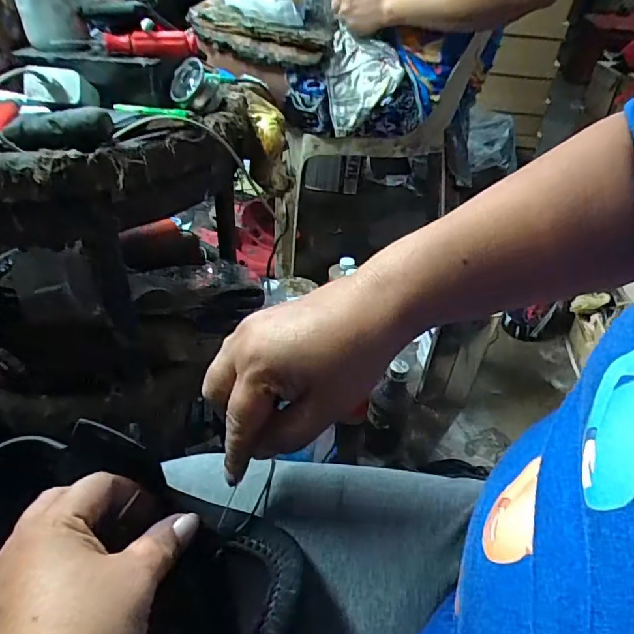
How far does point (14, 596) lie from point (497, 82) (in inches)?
70.40

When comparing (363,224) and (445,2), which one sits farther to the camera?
(363,224)

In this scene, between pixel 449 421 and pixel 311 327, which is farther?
pixel 449 421

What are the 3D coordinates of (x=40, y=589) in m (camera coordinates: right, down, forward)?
(-0.107, 0.106, 0.194)

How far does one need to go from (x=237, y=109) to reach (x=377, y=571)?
458mm

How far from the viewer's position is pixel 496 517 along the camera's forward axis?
8.17 inches

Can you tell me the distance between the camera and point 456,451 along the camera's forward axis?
874mm

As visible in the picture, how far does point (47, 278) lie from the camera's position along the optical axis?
0.615m

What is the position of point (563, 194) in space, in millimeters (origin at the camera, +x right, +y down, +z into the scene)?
(134, -67, 273)

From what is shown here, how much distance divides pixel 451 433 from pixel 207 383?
2.382ft

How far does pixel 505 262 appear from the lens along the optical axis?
0.269 meters

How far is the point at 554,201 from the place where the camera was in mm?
272

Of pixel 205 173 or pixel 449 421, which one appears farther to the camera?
pixel 449 421

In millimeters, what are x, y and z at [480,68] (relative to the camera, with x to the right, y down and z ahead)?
(296, -451, 905)

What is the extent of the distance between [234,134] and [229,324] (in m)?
0.210

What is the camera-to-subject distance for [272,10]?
33.50 inches

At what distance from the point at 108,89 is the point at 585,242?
1.583 feet

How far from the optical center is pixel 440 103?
912 mm

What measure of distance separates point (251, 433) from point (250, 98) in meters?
0.414

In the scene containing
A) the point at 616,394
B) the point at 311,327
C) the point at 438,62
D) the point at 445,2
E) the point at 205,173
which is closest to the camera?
the point at 616,394

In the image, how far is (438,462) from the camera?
0.841 metres

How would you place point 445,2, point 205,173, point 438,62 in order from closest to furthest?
1. point 205,173
2. point 445,2
3. point 438,62

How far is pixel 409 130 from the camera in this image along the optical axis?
0.931m
